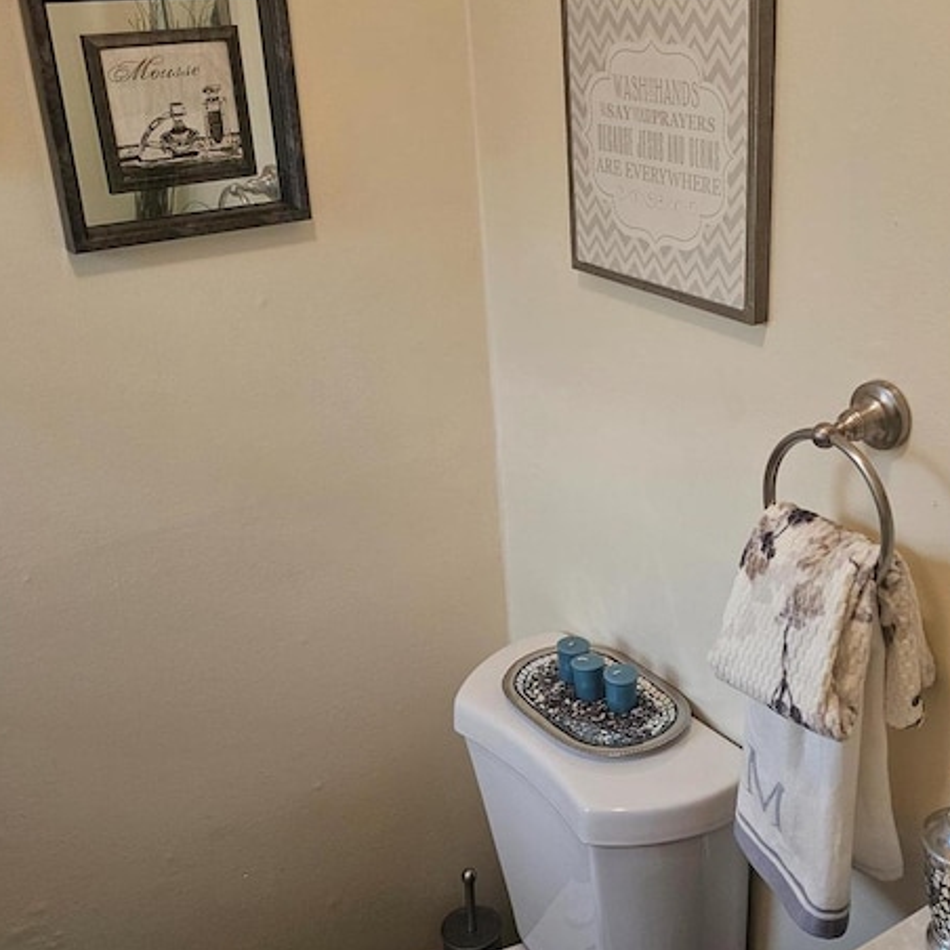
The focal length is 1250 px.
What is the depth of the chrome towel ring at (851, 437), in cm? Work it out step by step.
Edges: (881, 381), (881, 576)
True size ≈ 17.8 cm
Size in the image = 576 - 381 = 195 px
Depth = focal length · true size / size in the image = 1250 · 17.8 / 195 = 114.1 cm
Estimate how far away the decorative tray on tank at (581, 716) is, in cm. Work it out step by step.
Edges: (508, 667), (679, 738)
True size ≈ 22.3 cm
Size in the image = √((679 - 508)² + (738 - 667)²) = 185 px
Depth = focal length · true size / size in the image = 1250 · 22.3 / 185 = 150.7 cm
